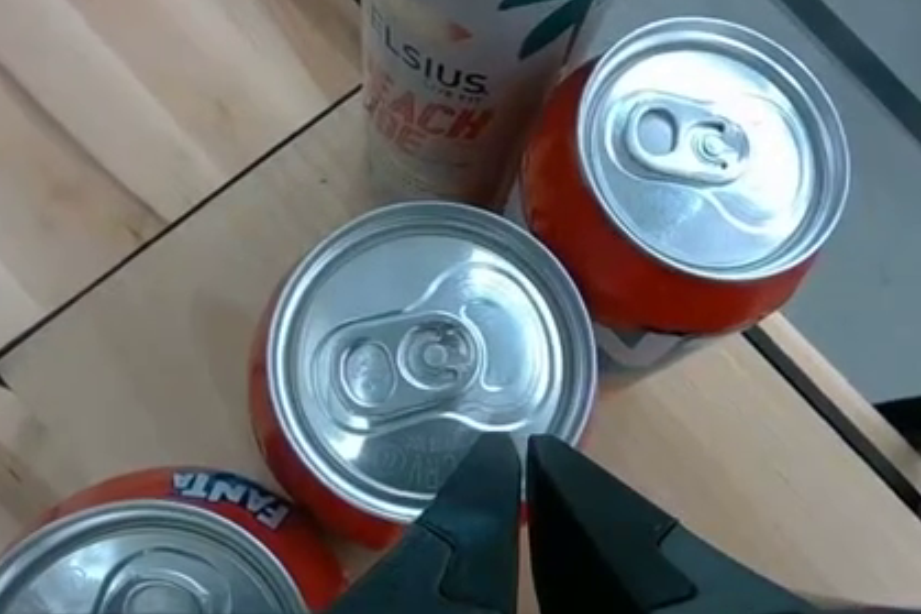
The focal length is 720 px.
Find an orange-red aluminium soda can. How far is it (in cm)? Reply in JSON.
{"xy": [684, 166], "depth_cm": 13.3}
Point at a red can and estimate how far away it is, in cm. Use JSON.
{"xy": [172, 542], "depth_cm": 10.7}
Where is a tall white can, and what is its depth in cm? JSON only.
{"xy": [480, 23], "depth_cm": 13.7}
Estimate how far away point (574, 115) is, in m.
0.134
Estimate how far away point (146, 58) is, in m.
0.300
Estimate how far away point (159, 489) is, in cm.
11.3
